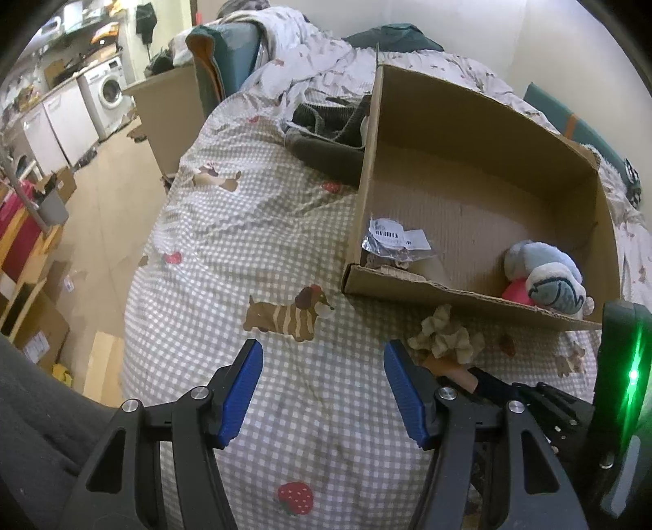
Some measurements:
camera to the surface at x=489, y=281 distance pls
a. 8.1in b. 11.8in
a.
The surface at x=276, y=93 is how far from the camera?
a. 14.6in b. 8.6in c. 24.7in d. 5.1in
a.
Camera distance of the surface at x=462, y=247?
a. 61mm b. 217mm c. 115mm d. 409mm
b.
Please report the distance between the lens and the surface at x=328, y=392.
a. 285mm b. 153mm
b.
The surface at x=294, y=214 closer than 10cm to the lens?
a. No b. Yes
a.
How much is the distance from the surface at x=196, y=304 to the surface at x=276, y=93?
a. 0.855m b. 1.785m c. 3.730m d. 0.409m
d.
